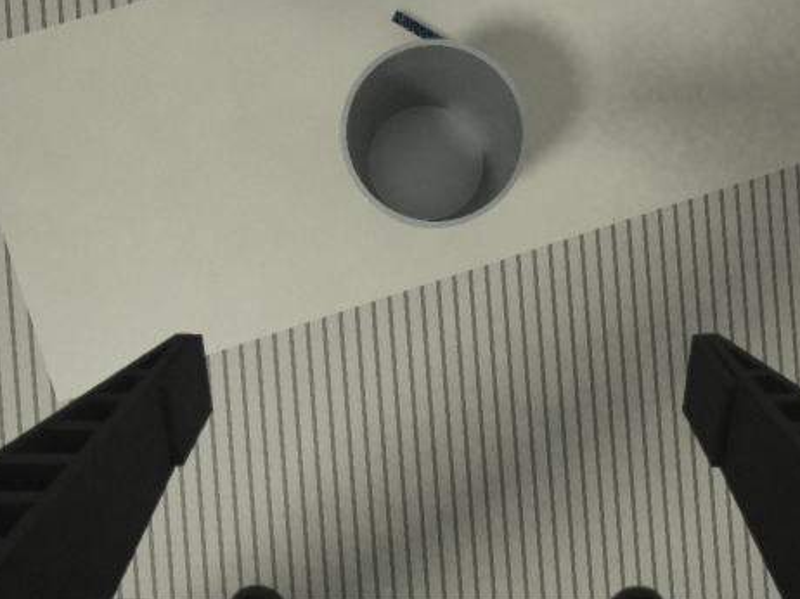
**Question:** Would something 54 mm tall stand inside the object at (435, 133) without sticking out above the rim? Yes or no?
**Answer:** Yes

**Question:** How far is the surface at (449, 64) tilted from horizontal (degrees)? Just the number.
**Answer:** 88

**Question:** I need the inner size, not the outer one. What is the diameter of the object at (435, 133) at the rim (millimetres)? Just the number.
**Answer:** 81

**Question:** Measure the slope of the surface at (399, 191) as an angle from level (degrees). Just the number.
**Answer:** 0

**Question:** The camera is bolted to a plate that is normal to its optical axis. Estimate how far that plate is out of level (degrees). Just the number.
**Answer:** 4

